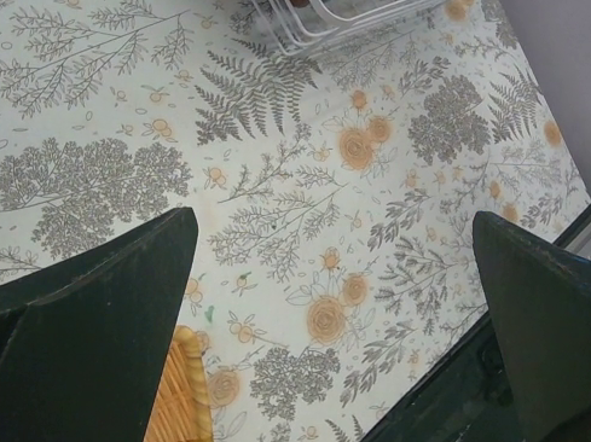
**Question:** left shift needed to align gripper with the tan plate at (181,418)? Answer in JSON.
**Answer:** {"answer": true}

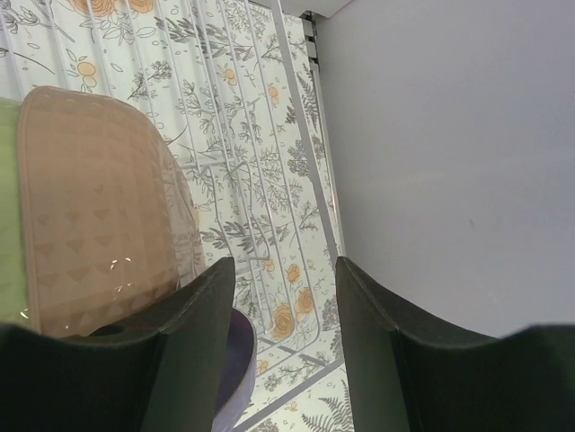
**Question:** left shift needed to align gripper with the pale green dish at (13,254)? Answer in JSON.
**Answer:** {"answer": true}

